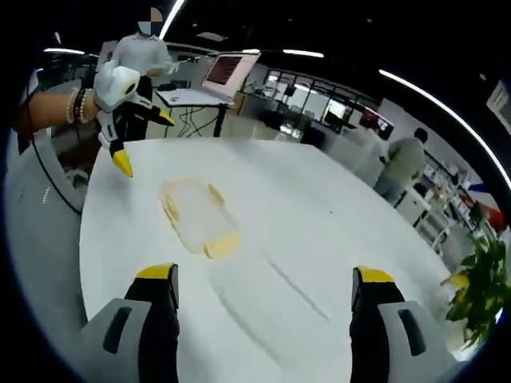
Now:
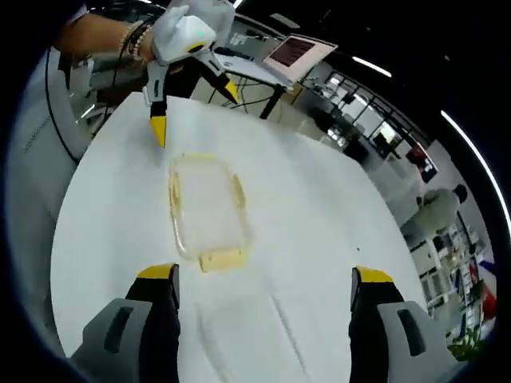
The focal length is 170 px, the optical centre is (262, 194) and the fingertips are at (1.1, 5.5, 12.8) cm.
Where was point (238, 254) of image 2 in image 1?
[233, 241]
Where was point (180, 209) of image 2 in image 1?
[178, 219]
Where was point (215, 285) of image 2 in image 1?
[222, 266]
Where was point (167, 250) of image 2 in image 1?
[176, 250]
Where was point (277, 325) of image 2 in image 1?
[283, 284]
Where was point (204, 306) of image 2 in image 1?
[218, 283]
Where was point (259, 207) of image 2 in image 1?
[236, 204]
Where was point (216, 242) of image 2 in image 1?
[212, 236]
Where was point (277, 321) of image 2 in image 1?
[282, 281]
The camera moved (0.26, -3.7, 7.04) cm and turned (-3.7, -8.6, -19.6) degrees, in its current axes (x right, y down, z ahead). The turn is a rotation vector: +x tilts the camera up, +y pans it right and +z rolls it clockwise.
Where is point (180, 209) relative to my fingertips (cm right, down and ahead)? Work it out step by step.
Match in image 1: (178, 219)
Lens distortion: too large to triangulate
Estimated depth ≈ 21.6 cm
Right of the camera ≈ -11.4 cm
Down from the camera ≈ 2.1 cm
From the fingertips = (right, down, depth) - fingertips = (-11.4, 2.1, 21.6) - (1.1, 5.5, 12.8) = (-12.5, -3.4, 8.8) cm
Between the fingers? no
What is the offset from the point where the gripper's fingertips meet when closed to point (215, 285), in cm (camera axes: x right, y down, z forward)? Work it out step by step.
Match in image 1: (222, 266)
Lens distortion: too large to triangulate
Estimated depth ≈ 17.6 cm
Right of the camera ≈ -5.6 cm
Down from the camera ≈ 10.9 cm
From the fingertips = (right, down, depth) - fingertips = (-5.6, 10.9, 17.6) - (1.1, 5.5, 12.8) = (-6.7, 5.4, 4.8) cm
Between the fingers? no
